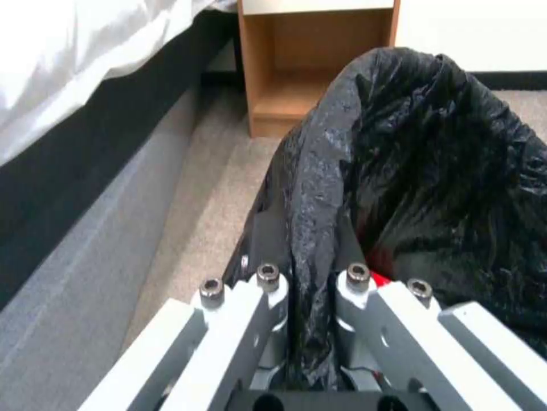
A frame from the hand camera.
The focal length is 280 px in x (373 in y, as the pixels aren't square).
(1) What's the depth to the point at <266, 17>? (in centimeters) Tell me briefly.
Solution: 89.6 cm, roughly.
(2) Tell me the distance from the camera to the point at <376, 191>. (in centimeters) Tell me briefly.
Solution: Somewhere near 19.3 cm.
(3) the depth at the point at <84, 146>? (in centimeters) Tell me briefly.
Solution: Roughly 38.2 cm from the viewpoint.
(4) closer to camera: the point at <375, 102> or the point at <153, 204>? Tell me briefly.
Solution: The point at <375, 102> is in front.
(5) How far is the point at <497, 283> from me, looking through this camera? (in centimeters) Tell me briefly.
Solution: 19.5 cm from the camera.
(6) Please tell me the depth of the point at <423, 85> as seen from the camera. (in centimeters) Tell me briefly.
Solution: Around 16.7 cm.
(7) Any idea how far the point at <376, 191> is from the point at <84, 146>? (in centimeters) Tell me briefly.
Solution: My estimate is 38.8 cm.
